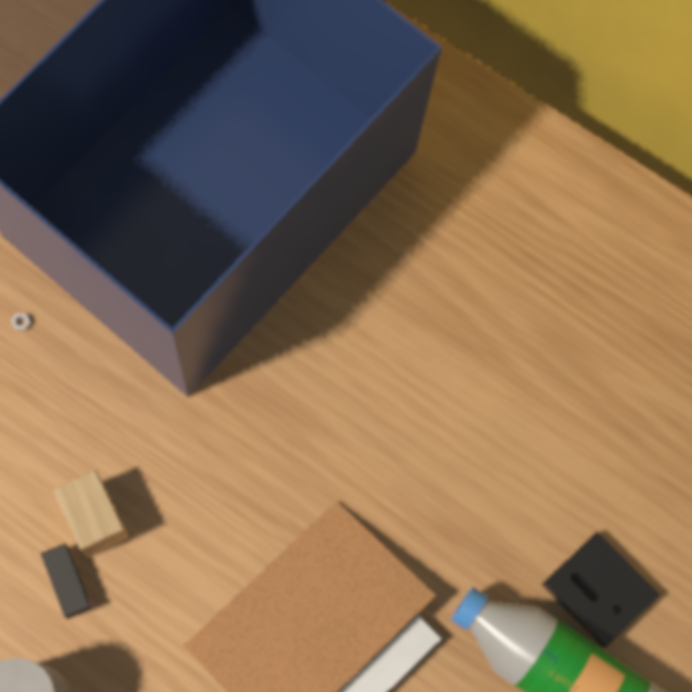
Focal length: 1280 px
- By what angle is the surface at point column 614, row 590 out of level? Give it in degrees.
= 0
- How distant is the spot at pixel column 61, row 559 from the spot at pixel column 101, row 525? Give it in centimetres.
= 4.5
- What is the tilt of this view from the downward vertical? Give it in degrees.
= 18
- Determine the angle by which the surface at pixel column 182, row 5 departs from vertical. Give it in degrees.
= 0
